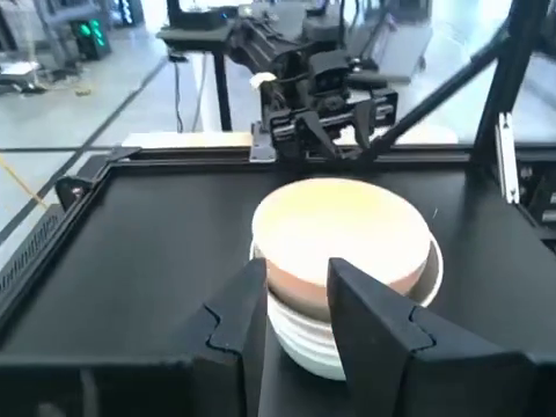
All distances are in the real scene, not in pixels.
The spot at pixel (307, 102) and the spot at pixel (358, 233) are 24 cm apart.
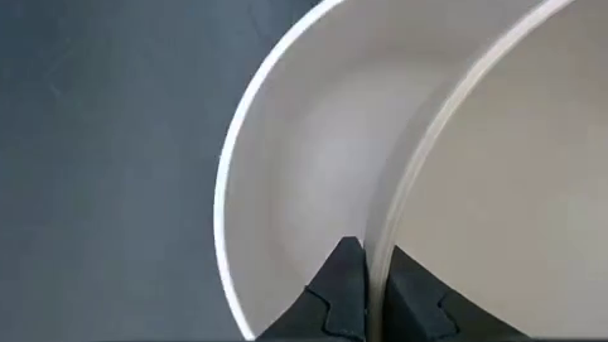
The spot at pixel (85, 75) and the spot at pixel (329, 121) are 16 cm apart.
